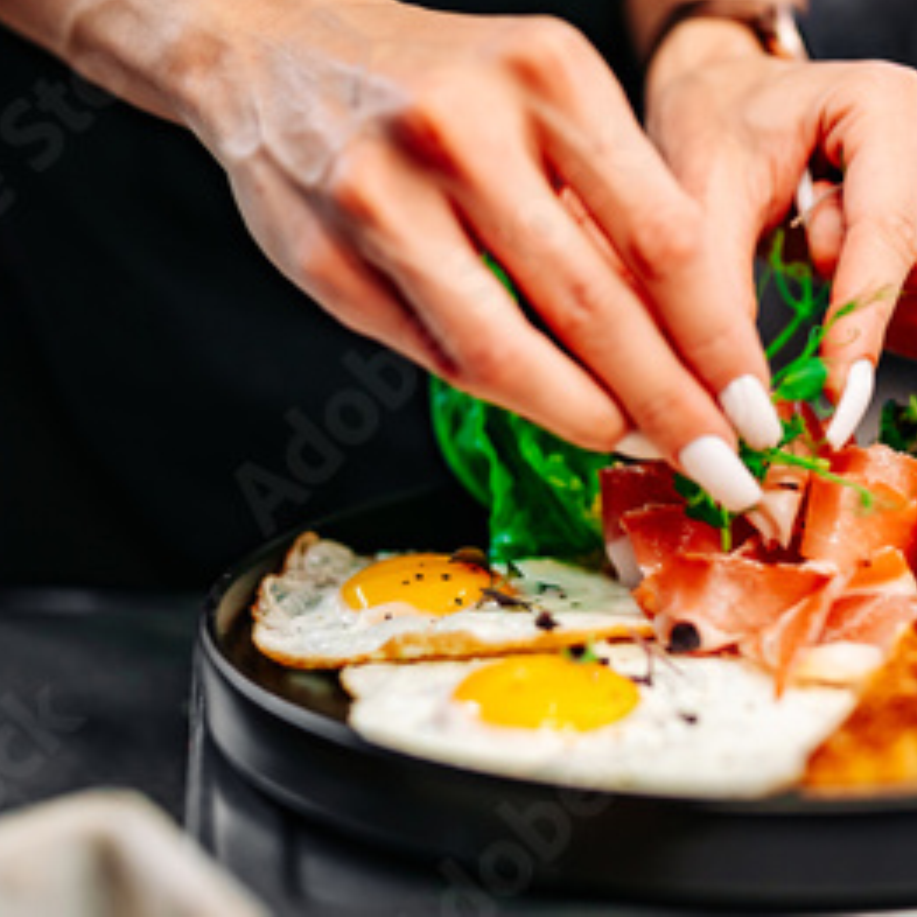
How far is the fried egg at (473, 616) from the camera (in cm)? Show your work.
Edges: (249, 614), (642, 614)
Actual size ≈ 9.5 cm
Size in the image = 642 − 249 = 393 px
Focal length ≈ 3490 px
Depth = focal length × actual size / size in the image = 3490 × 9.5 / 393 = 84.4 cm
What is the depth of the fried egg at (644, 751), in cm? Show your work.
Edges: (341, 677), (843, 722)
Actual size ≈ 11.2 cm
Size in the image = √((843 − 341)² + (722 − 677)²) = 504 px
Depth = focal length × actual size / size in the image = 3490 × 11.2 / 504 = 77.6 cm
